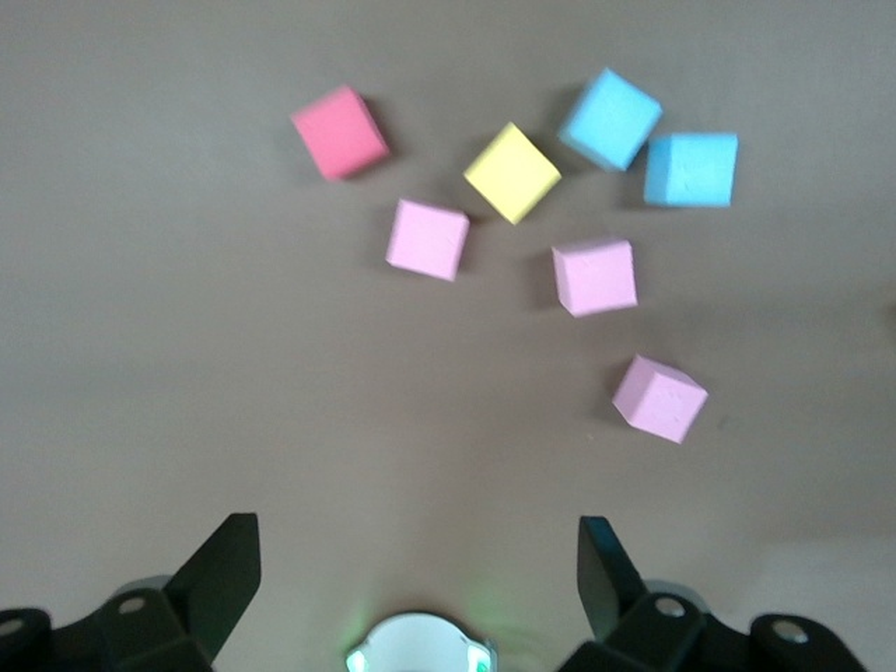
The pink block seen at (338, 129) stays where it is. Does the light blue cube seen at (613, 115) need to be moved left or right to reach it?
left
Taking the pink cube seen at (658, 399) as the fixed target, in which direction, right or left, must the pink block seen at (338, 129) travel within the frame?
right
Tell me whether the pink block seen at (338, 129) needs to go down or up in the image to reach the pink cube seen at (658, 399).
down
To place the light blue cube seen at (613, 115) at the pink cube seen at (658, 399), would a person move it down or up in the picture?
down
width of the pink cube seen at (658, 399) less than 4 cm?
no
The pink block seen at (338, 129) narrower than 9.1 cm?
yes
